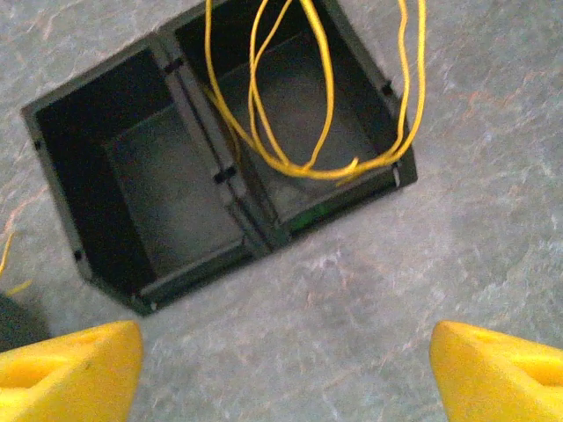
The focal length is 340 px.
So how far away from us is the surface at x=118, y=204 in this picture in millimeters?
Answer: 303
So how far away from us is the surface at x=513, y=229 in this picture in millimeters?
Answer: 269
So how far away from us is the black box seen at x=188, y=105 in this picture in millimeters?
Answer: 236
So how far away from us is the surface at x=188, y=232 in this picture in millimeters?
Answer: 304
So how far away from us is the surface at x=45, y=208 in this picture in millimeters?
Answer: 332
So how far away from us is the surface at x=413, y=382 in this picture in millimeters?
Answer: 266
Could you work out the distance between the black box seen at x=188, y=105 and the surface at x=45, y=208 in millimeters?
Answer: 206
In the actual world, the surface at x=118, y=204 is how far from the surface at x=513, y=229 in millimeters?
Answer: 330
